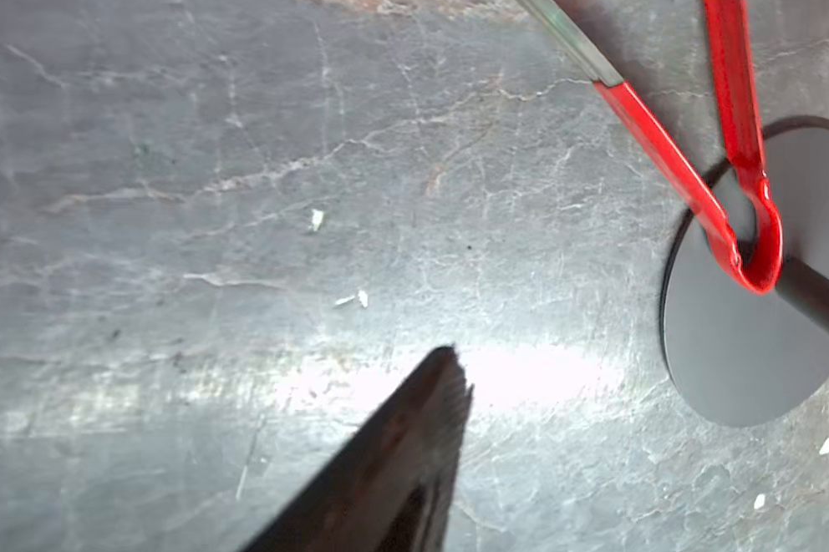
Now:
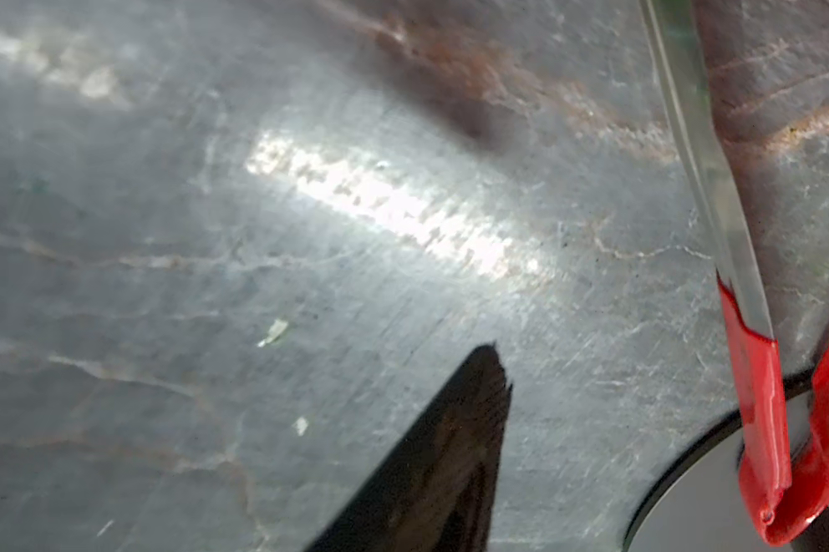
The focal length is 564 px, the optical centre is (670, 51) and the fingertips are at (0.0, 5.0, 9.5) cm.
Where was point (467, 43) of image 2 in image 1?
out of view
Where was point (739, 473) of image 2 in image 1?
[711, 248]
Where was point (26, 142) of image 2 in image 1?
[131, 121]
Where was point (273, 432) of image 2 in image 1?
[345, 307]
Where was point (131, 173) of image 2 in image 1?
[193, 125]
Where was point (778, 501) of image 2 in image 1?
[738, 249]
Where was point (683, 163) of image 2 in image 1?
[531, 15]
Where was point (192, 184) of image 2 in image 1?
[230, 122]
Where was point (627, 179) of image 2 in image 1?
[499, 39]
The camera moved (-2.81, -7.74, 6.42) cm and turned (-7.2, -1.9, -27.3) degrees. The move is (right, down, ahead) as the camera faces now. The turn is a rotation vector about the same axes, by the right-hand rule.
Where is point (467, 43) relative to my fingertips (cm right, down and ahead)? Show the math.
Same point in image 1: out of view, so can't triangulate
Estimated depth ~ 9.7 cm
Right of the camera = (x - centre x) * depth / focal length = (467 - 670) * 9.7 / 564 = -3.5 cm
Down from the camera = (y - centre y) * depth / focal length = (43 - 51) * 9.7 / 564 = -0.1 cm
Offset = (right, down, depth) - fingertips = (-3.5, -0.1, 9.7) - (0.0, 5.0, 9.5) = (-3.5, -5.1, 0.2) cm
Is that point where the fingertips would close? no
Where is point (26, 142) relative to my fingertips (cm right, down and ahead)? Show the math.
Same point in image 1: (131, 121)
Lens distortion: small
Without the rotation = (131, 121) rotated by (7.2, 1.9, 27.3) degrees = (199, -196)
Shift in y = -196 - 142 = -338 px
Pixels from centre = -196 - 51 = -247 px
Depth = (focal length * move down - pixels from centre * move ahead) / shift = (564 * (-7.74) - (-247) * 6.42) / (-338) = (-4365.36 - (-1585.74)) / (-338) = -2779.62 / (-338) = 8.2 cm
Right of the camera = (x - centre x) * depth / focal length = (26 - 670) * 8.2 / 564 = -9.4 cm
Down from the camera = (y - centre y) * depth / focal length = (142 - 51) * 8.2 / 564 = 1.3 cm
Offset = (right, down, depth) - fingertips = (-9.4, 1.3, 8.2) - (0.0, 5.0, 9.5) = (-9.4, -3.7, -1.3) cm
Is that point where the fingertips would close? no
